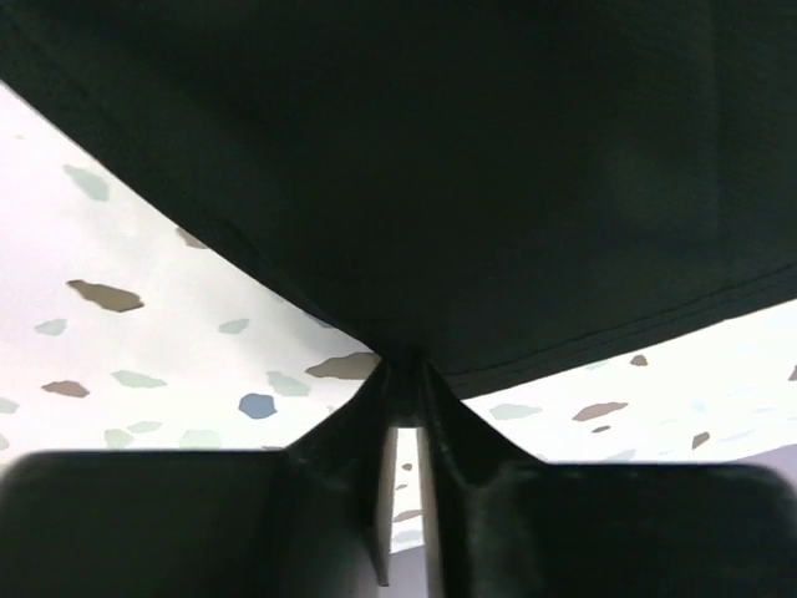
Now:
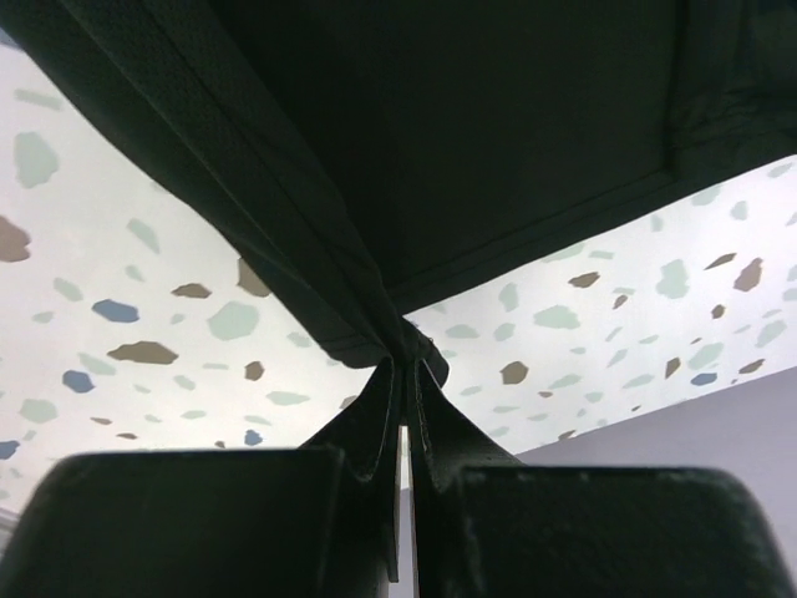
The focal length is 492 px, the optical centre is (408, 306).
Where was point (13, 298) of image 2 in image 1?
[198, 302]
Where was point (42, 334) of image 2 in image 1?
[227, 349]
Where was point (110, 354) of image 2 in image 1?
[310, 371]
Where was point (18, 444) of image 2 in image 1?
hidden
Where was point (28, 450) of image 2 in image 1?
hidden
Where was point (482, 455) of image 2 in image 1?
on the gripper
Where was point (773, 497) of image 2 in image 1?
out of view
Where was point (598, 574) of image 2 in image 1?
on the gripper
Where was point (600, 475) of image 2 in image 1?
on the gripper
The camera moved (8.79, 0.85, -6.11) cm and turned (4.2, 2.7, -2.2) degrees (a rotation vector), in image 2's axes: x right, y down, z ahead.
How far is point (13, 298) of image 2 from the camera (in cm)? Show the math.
Same point in image 1: (198, 302)
Lens distortion: small
Without the rotation = (198, 302) rotated by (-4.2, -2.7, 2.2) degrees = (169, 330)
Parallax in x = 169 − 13 = 156 px
Pixels from centre = 169 − 408 = -239 px
Depth = (focal length × move right − pixels from centre × move ahead) ÷ parallax = (492 × 8.79 − (-239) × (-6.11)) ÷ 156 = (4324.68 − 1460.29) ÷ 156 = 2864.39 ÷ 156 = 18.4 cm
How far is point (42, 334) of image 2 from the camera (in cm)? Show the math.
Same point in image 1: (227, 349)
Lens distortion: small
Without the rotation = (227, 349) rotated by (-4.2, -2.7, 2.2) degrees = (196, 379)
Parallax in x = 196 − 42 = 154 px
Pixels from centre = 196 − 408 = -212 px
Depth = (focal length × move right − pixels from centre × move ahead) ÷ parallax = (492 × 8.79 − (-212) × (-6.11)) ÷ 154 = (4324.68 − 1295.32) ÷ 154 = 3029.36 ÷ 154 = 19.7 cm
